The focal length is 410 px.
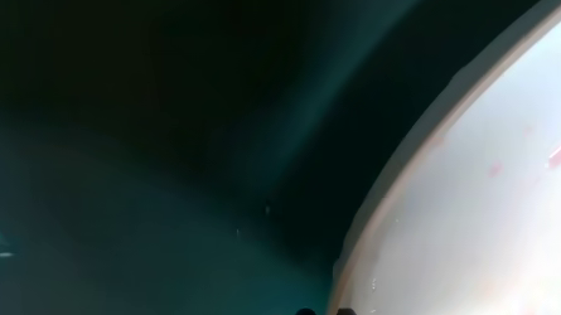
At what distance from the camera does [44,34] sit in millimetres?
80

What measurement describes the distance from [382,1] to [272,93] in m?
0.026

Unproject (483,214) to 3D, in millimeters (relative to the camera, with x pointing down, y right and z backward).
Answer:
(12, 44, -85)

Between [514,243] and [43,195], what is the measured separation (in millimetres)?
108

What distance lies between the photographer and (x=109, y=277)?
0.360 feet

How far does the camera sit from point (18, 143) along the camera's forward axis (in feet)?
0.295

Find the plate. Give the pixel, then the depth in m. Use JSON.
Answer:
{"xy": [550, 208], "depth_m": 0.085}

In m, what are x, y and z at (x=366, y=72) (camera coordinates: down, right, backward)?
(-0.016, 0.016, -0.076)

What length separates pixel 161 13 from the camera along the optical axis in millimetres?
77

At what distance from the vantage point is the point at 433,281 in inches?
3.57

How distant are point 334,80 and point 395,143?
0.059ft

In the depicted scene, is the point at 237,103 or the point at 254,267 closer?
the point at 237,103

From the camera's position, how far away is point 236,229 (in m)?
0.101

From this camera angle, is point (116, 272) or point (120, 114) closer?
point (120, 114)

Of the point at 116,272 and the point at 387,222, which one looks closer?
the point at 387,222

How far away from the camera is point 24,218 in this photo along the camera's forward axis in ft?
0.327

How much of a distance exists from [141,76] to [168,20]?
12mm

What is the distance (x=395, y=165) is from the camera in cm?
8.2
